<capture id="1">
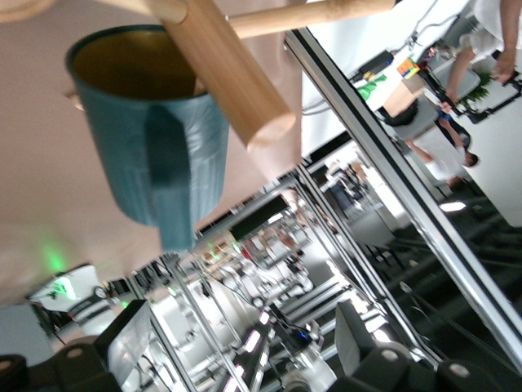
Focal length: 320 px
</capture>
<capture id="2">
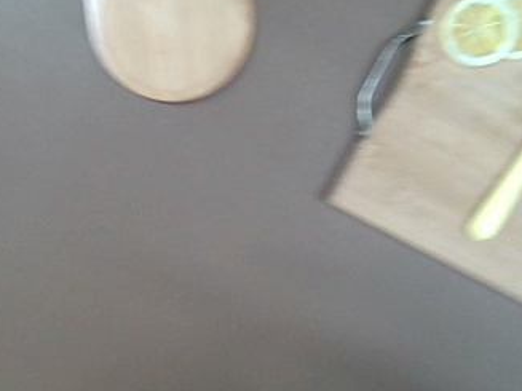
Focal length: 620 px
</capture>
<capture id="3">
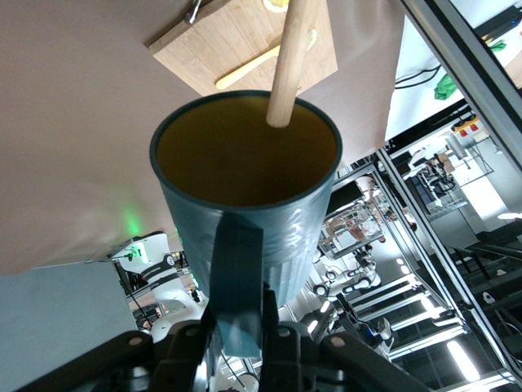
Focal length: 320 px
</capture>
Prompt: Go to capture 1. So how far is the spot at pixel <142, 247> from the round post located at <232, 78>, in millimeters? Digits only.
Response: 1433

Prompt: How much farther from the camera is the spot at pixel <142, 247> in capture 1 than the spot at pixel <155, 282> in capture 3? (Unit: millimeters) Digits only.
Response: 297

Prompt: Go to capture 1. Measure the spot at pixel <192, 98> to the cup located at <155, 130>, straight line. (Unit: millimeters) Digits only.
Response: 21

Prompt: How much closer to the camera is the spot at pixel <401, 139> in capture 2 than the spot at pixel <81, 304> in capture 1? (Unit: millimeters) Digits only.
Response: 526

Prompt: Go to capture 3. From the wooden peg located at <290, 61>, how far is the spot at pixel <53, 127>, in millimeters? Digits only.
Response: 479

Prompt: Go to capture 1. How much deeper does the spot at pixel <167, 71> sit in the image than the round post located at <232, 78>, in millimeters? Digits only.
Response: 47

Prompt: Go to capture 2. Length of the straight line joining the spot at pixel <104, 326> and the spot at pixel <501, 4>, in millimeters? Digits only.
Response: 445

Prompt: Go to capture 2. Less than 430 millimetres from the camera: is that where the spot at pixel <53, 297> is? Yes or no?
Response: No

